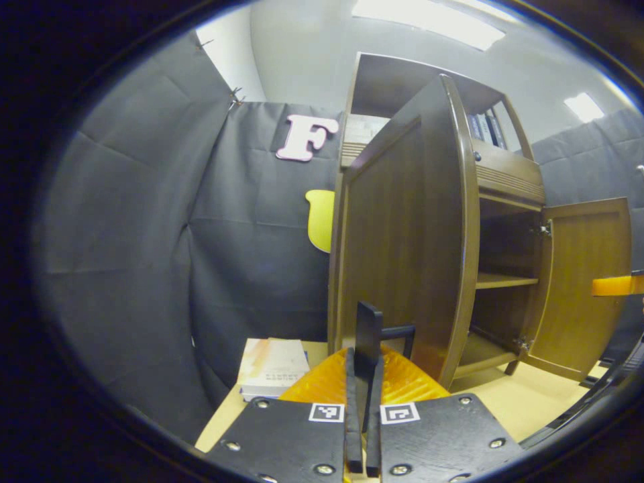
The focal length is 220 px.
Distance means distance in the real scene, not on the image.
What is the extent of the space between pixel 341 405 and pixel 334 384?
0.019m

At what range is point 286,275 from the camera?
0.907 metres

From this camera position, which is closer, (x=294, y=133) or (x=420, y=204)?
(x=420, y=204)

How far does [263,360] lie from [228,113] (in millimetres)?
1326

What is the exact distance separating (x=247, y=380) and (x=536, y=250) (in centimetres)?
85.8

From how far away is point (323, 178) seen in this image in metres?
0.998

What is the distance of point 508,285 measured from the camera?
0.364 m

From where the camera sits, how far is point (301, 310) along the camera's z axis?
35.29 inches

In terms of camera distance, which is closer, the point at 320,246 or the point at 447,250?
the point at 447,250

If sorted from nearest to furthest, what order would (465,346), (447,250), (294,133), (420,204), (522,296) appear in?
(447,250) < (420,204) < (522,296) < (465,346) < (294,133)

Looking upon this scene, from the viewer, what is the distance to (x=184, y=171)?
705mm

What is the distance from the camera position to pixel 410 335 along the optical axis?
12.3cm

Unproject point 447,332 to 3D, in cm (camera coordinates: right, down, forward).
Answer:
(6.6, 5.7, 9.2)

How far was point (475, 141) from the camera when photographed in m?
0.380

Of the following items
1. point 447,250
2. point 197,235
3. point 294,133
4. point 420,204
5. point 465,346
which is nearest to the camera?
point 447,250

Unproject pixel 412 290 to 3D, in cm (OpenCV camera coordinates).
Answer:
(6.3, 3.9, 13.8)

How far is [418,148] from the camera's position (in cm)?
13.9

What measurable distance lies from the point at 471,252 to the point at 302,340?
3.130ft

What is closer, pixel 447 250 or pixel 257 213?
pixel 447 250

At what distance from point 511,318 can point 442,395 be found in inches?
28.26

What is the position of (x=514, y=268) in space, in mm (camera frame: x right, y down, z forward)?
(615, 101, 479)

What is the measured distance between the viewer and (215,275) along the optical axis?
820 millimetres

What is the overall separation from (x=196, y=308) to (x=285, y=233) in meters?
0.550
